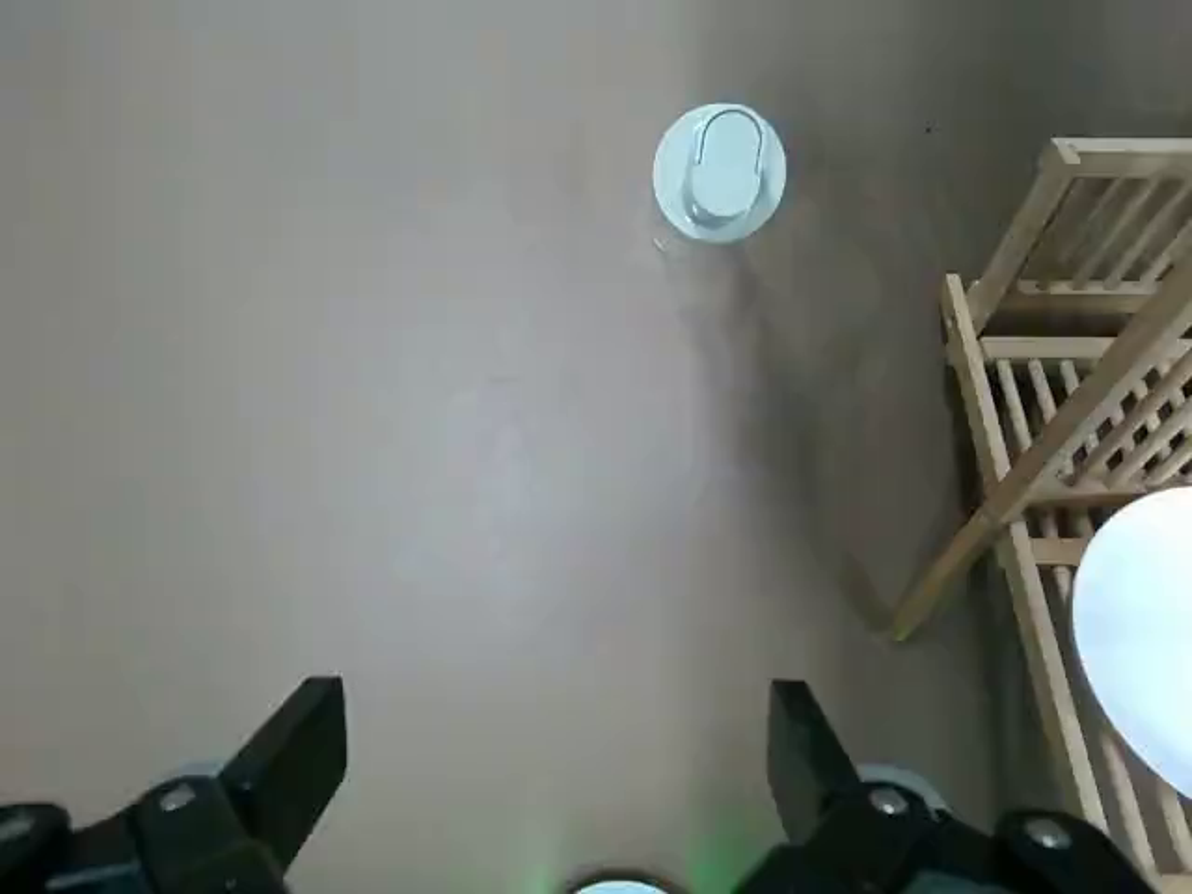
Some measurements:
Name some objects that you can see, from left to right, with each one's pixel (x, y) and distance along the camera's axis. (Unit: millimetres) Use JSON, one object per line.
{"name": "wooden dish rack", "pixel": [1070, 356], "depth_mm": 522}
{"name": "white plate", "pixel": [1133, 582], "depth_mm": 416}

